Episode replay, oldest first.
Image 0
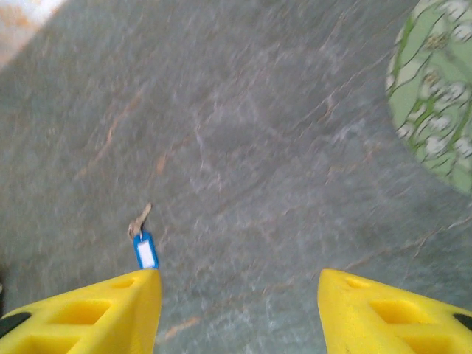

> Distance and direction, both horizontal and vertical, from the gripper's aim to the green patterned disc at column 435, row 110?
5.1 inches right and 1.1 inches up.
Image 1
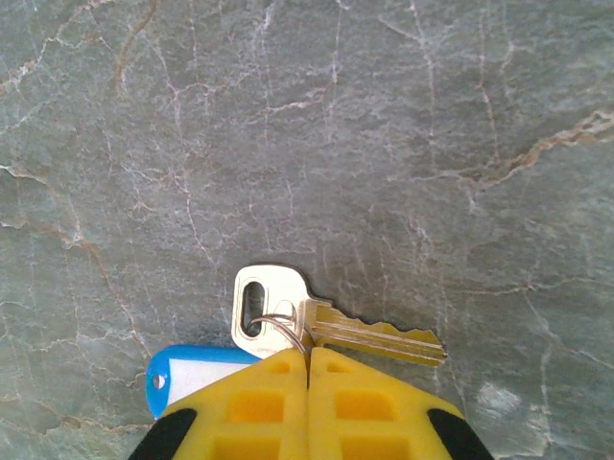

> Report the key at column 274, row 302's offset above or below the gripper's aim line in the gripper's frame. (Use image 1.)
0.5 inches up.
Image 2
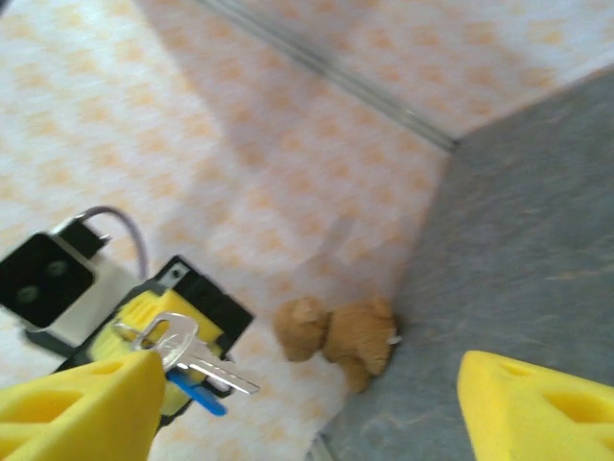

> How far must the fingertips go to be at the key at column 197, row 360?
3.3 inches.
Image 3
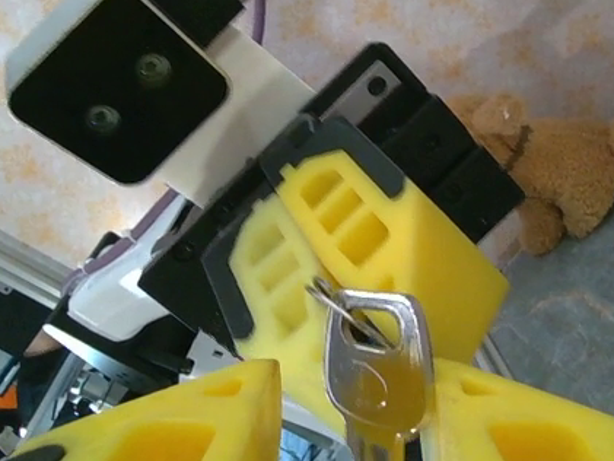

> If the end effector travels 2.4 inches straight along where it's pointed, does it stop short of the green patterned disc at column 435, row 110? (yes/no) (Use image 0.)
Yes.
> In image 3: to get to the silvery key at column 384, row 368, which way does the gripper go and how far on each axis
0.2 inches right, 0.2 inches up and 0.0 inches back.
